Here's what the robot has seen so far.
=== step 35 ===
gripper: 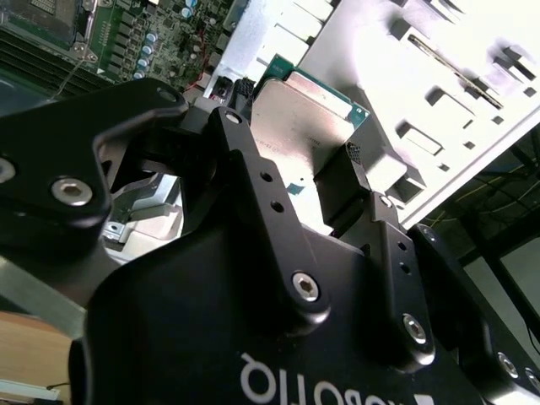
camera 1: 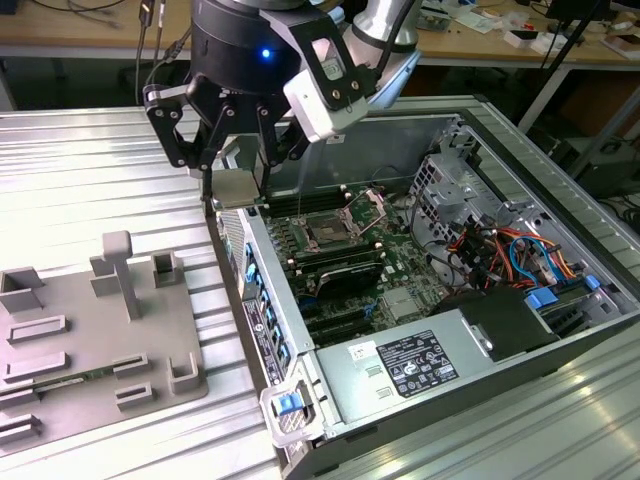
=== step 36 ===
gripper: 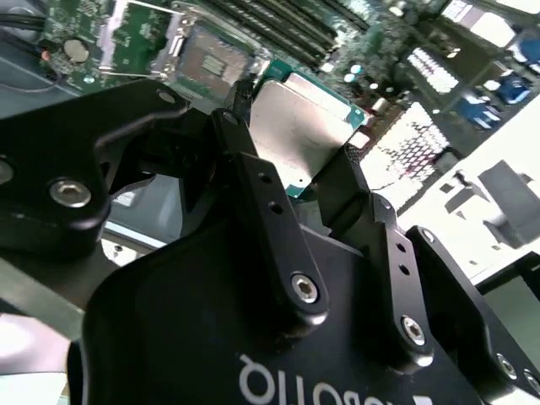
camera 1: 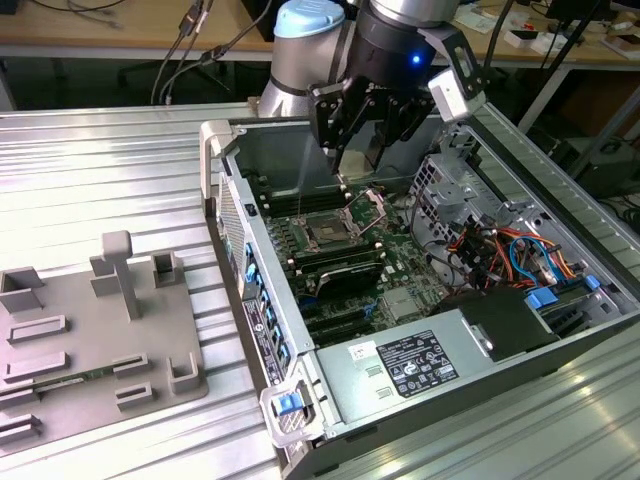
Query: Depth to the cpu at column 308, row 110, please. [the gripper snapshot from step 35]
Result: 147 millimetres.
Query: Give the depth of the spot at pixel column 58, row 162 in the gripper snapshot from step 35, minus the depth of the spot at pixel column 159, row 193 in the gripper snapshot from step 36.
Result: -374 millimetres.
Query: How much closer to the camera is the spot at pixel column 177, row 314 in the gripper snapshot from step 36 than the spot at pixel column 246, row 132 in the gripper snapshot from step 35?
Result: 50 millimetres.
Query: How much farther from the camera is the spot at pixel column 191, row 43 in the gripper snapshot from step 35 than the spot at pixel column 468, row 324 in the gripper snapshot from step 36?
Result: 215 millimetres.
